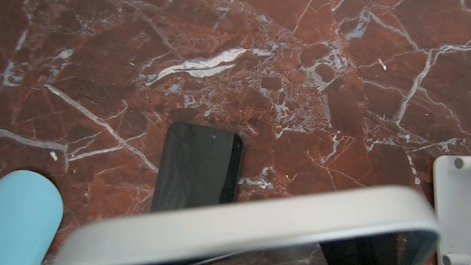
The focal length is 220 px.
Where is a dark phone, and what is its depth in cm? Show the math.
Position in the image: (200, 166)
Edge pixels: (160, 165), (237, 179)
Span in the image = √((237 − 160)² + (179 − 165)²) = 78 px
Real span ≈ 7.0 cm
Depth = focal length × real span / span in the image = 220 × 7.0 / 78 = 19.7 cm
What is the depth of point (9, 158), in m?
0.200
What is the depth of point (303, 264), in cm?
19.9
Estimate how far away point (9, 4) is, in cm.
21.1
